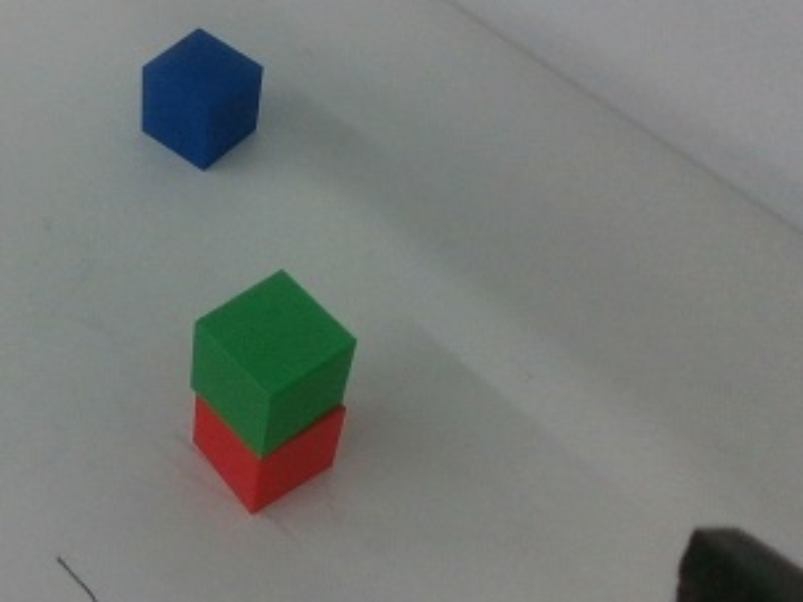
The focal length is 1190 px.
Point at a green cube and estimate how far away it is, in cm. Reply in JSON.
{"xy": [273, 349], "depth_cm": 49.8}
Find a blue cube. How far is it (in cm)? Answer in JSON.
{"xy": [196, 77], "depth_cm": 65.9}
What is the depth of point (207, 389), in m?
0.530
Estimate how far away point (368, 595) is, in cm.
54.1
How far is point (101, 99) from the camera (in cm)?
71.3
